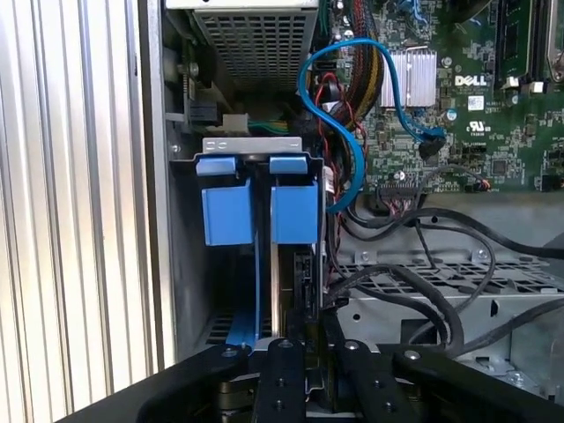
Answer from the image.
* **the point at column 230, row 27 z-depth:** 0.16 meters.
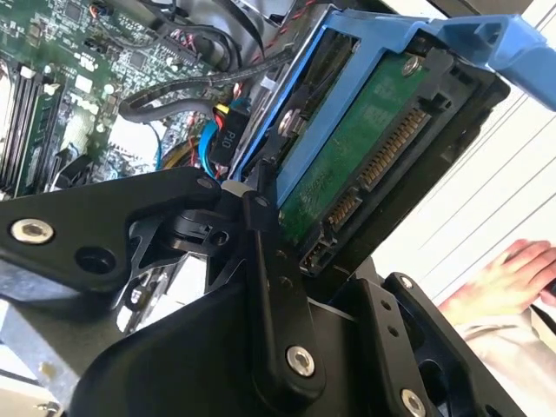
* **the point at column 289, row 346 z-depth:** 0.07 meters.
